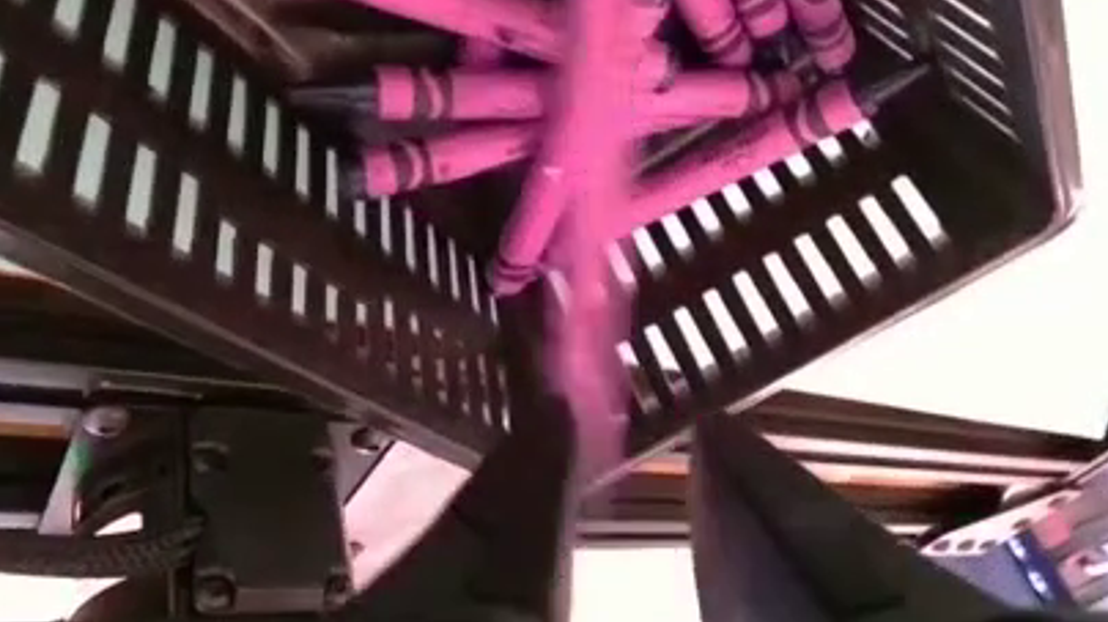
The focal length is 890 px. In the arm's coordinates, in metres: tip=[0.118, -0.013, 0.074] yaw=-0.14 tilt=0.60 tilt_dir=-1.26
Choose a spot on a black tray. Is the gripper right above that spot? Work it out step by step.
Black tray: pixel (489, 132)
Where the gripper would land: (491, 65)
Gap right in the image ≈ -0.001 m
Gap up in the image ≈ -0.014 m
Image right, in the arm's axes = (cos(yaw), sin(yaw)) = (cos(-0.14), sin(-0.14)) = (0.990, -0.140)
Image up, in the arm's axes = (-sin(yaw), cos(yaw)) = (0.140, 0.990)
Move = gap right × image right + gap up × image up = -0.001 × (0.990, -0.140) + (-0.014) × (0.140, 0.990) = (-0.003, -0.014) m
Goal = tip + move = (0.118, -0.013) + (-0.003, -0.014) = (0.115, -0.027) m
Length of the move = √((-0.003)² + (-0.014)²) = 0.014 m
Lined up (within 0.02 m)? 0.014 < 0.02, so yes
